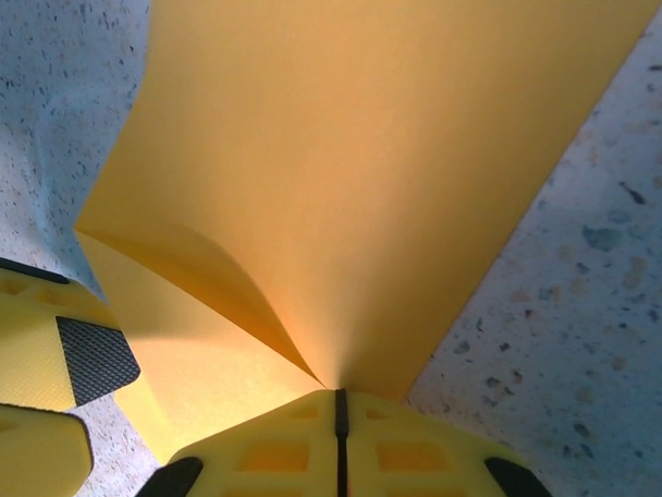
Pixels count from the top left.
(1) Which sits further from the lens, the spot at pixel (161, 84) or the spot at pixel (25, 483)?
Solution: the spot at pixel (161, 84)
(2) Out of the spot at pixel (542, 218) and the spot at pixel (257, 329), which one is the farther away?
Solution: the spot at pixel (257, 329)
